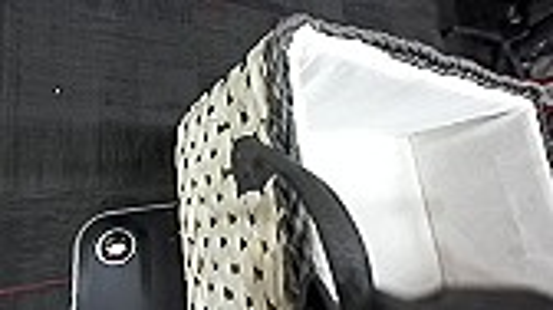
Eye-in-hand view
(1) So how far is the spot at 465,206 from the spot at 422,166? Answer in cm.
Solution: 8.1
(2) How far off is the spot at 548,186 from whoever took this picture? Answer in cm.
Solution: 35.1
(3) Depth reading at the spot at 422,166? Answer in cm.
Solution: 46.4
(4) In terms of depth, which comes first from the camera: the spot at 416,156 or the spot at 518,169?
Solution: spot at 518,169
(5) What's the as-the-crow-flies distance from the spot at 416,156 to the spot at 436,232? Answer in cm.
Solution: 12.1
